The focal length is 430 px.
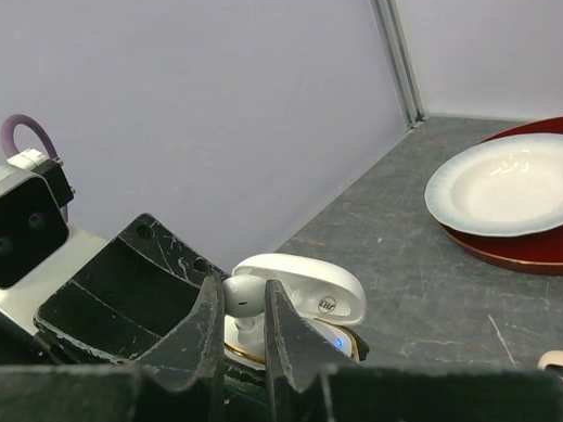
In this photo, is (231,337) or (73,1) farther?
(73,1)

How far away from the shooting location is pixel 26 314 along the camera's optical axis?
177mm

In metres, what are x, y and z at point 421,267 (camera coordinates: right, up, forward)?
(0.183, -0.074, 0.565)

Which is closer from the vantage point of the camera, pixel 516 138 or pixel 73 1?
pixel 73 1

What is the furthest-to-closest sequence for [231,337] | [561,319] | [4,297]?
[561,319]
[4,297]
[231,337]

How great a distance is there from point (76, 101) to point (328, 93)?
44.1cm

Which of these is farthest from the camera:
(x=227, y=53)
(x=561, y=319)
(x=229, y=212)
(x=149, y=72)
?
(x=229, y=212)

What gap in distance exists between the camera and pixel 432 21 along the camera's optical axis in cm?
77.7

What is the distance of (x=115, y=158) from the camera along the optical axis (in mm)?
612

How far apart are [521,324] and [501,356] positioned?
43 mm

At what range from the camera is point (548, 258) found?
48.5 cm

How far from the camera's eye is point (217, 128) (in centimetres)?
69.3

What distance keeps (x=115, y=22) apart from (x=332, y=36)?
38.2 centimetres

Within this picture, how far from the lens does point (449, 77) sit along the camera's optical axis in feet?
2.695

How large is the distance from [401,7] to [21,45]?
2.090ft

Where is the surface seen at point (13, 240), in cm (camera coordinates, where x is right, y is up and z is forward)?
(-11.5, -1.3, 17.4)

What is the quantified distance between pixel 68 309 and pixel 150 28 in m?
0.537

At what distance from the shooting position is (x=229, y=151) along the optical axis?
2.349 feet

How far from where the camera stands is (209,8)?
0.641 metres

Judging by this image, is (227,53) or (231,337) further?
(227,53)

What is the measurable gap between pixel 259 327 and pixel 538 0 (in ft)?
2.301

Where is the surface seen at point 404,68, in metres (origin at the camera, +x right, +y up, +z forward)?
(0.241, 0.280, 0.867)

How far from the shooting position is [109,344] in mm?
161
